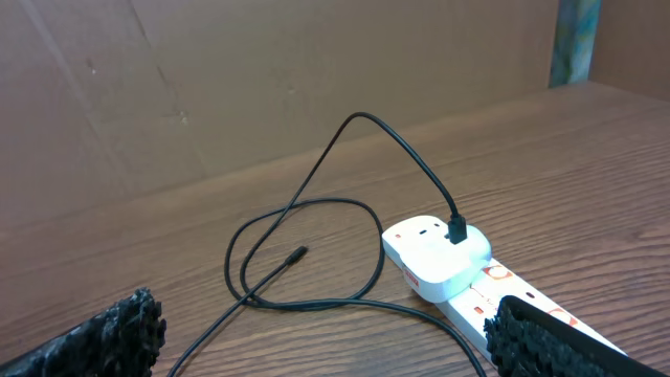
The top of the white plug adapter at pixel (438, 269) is 5.7cm above the tabletop.
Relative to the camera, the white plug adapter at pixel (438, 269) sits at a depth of 25.9cm.
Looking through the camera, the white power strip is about 25.7cm away.
